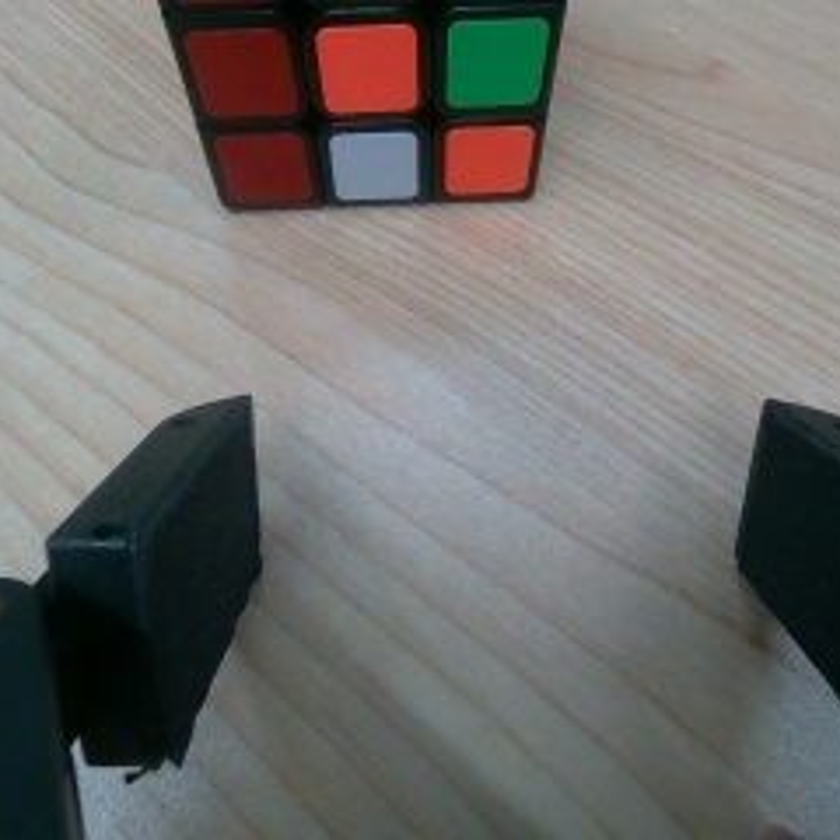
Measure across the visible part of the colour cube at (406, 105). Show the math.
True size: about 5.5 cm
Endpoints: (194, 105), (547, 105)
Size in pixels = 547 - 194 = 353 px
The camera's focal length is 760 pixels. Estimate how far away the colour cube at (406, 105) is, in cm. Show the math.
Distance = focal length * true size / size in pixels = 760 * 5.5 / 353 = 11.8 cm
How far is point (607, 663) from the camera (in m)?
0.097
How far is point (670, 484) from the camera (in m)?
0.109
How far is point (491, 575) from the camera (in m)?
0.103
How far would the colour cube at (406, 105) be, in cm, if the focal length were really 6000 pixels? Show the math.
Distance = focal length * true size / size in pixels = 6000 * 5.5 / 353 = 93.5 cm
